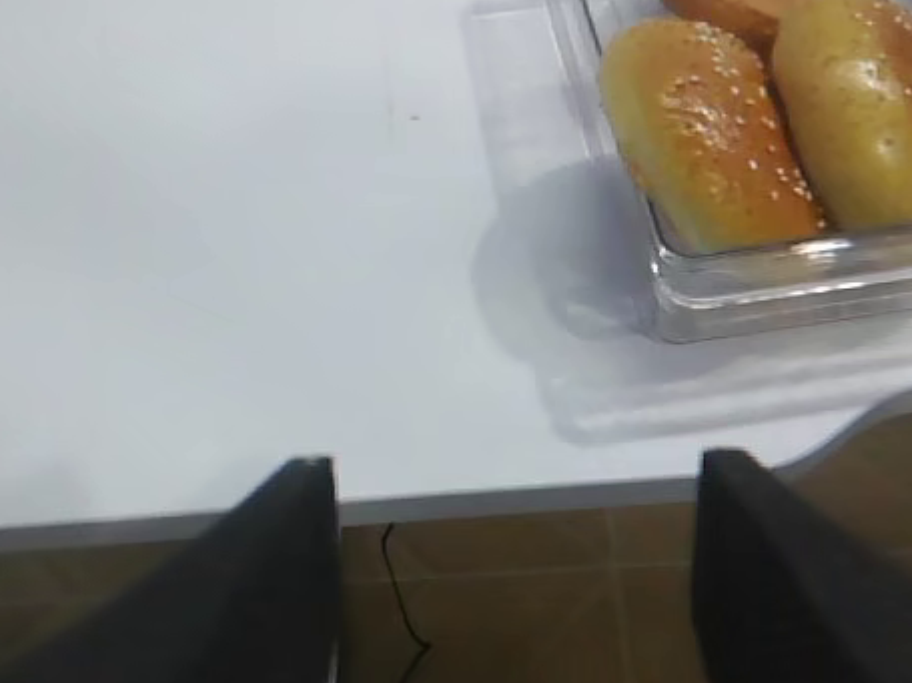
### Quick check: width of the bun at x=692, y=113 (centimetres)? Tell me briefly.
Best guess: 4.9 cm.

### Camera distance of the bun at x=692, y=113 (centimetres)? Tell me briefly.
Depth: 29.1 cm.

